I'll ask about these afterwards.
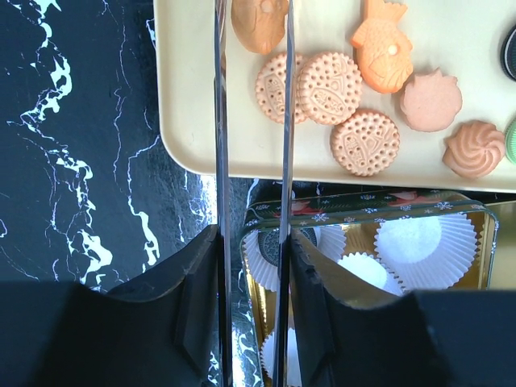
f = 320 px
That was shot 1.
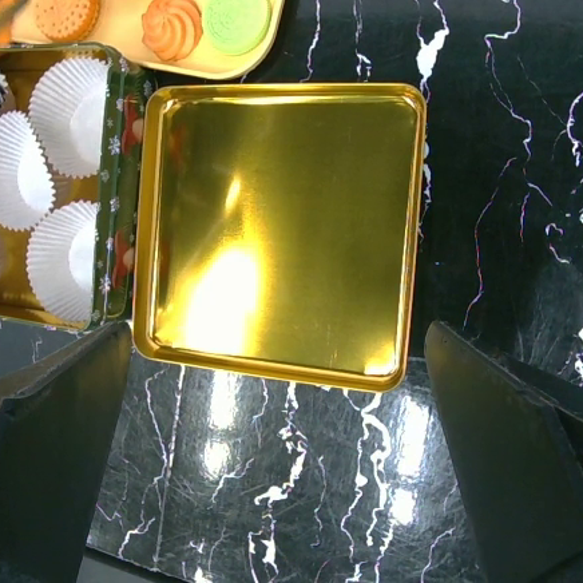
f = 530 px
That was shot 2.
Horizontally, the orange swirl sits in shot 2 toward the left.
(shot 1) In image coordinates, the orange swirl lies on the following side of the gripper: right.
